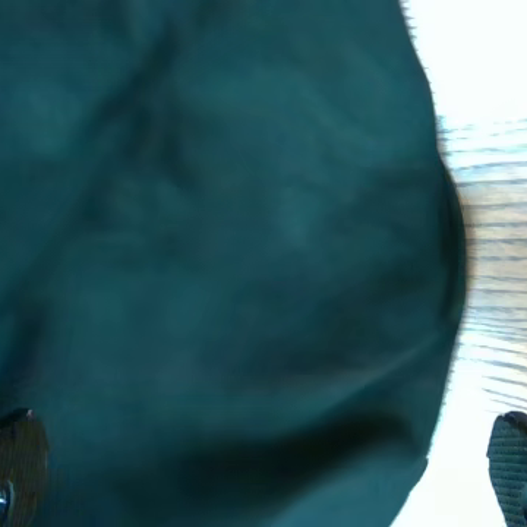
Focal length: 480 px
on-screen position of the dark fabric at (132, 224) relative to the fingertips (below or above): above
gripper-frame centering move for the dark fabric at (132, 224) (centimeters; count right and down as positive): (-8.0, 2.5)
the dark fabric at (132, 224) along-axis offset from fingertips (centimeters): 19.0
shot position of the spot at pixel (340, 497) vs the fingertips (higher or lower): lower
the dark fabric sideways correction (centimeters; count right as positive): -8.0
